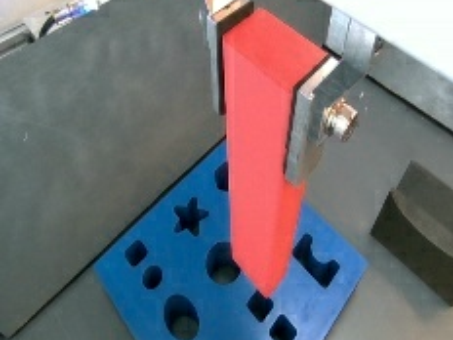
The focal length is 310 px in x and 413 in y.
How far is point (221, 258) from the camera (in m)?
0.390
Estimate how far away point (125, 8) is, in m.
0.415
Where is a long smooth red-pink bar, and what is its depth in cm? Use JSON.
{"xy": [264, 57], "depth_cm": 12.2}
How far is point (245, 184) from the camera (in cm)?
17.0
